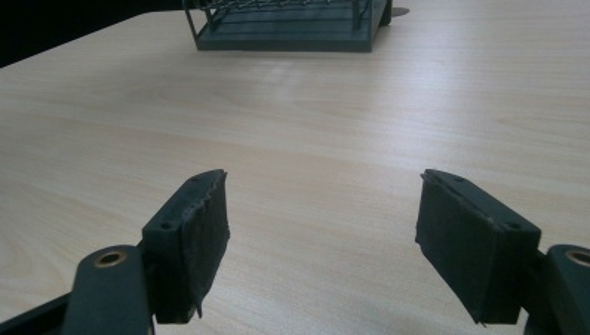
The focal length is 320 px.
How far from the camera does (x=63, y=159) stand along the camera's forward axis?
24.9 centimetres

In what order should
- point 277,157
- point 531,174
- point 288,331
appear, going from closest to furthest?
point 288,331
point 531,174
point 277,157

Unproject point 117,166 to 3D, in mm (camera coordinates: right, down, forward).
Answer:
(-127, -1, 229)

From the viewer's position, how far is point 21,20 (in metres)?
0.613

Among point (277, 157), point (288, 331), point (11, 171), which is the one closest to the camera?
point (288, 331)

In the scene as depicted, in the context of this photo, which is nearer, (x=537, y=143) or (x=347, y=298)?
(x=347, y=298)

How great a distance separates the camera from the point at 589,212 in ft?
0.473

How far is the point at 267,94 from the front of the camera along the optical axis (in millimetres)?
286

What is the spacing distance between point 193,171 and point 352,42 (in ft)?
0.702

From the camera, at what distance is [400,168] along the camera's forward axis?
18.6 centimetres

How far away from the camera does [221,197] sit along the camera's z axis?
0.301ft

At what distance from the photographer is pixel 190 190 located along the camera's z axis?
8.4 cm

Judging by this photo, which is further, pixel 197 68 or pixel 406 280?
pixel 197 68

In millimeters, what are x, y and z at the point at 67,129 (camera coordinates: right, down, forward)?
(-206, -34, 288)

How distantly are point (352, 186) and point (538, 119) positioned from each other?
5.15 inches

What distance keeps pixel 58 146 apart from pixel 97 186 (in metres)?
0.090

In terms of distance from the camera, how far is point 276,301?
13.3 cm

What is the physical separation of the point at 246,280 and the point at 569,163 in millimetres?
176

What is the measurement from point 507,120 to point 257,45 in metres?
0.276

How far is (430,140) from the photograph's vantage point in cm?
20.2

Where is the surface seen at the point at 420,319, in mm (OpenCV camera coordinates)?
(46, 56, 119)

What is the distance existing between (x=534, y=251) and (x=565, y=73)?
24.8 cm

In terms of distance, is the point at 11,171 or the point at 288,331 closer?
the point at 288,331
